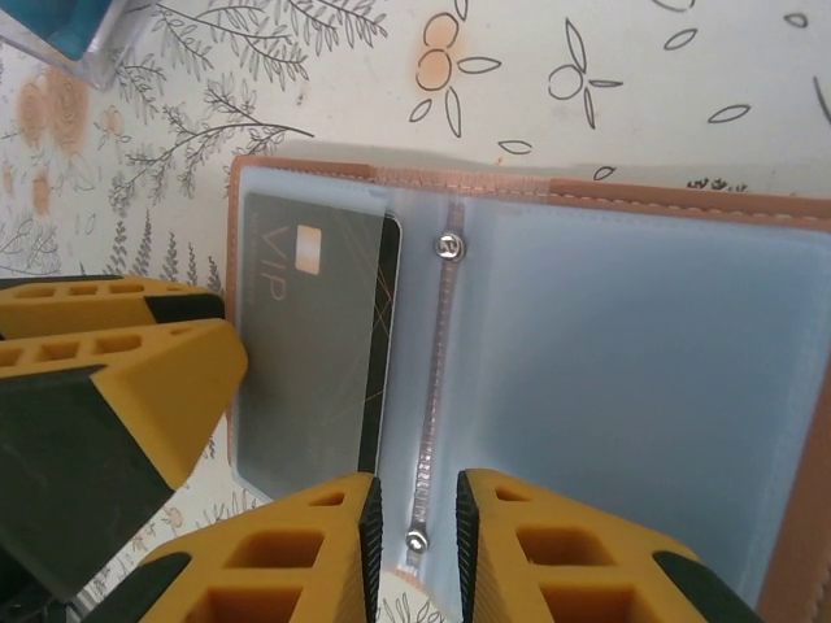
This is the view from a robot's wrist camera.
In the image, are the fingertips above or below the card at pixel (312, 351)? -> below
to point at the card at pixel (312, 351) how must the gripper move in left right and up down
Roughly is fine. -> left by 1 in; up by 0 in
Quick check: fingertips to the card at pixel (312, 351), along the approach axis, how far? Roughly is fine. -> 2 in
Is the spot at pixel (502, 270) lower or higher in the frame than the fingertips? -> higher
